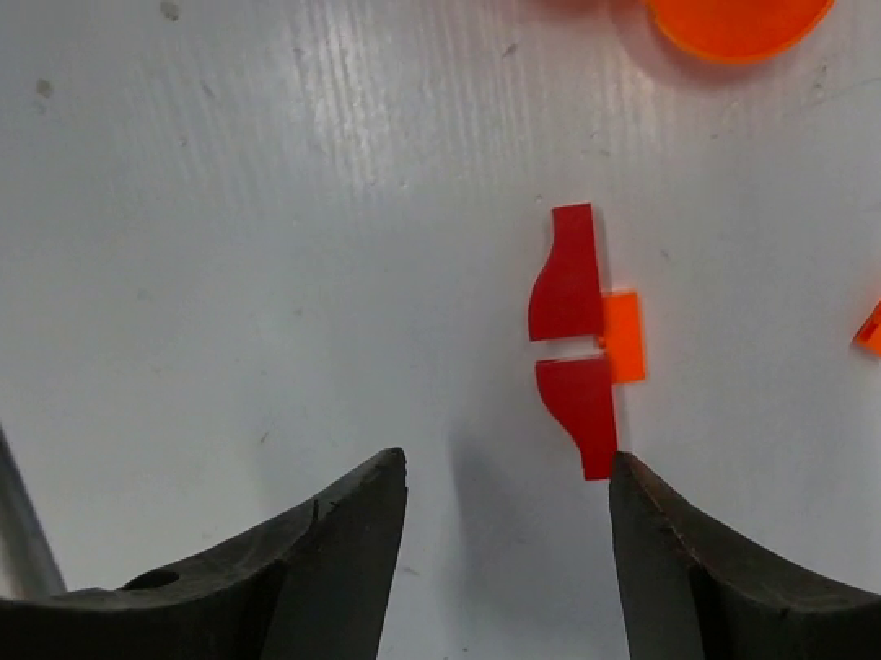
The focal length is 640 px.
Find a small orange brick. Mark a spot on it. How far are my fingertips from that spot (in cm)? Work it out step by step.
Where the fingertips would meet: at (504, 466), depth ~ 14.9 cm
Small orange brick: at (624, 336), depth ~ 16.9 cm
Ahead = object depth - fingertip depth = 16.9 - 14.9 = 2.0 cm
Right of the fingertips ~ 3.1 cm
Down from the fingertips ~ -3.2 cm
Straight-line distance = sqrt(ahead**2 + right**2 + down**2) = sqrt(2.0**2 + 3.1**2 + (-3.2)**2) = 4.9 cm
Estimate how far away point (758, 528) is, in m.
0.192
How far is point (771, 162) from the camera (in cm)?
16.3
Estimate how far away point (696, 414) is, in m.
0.182
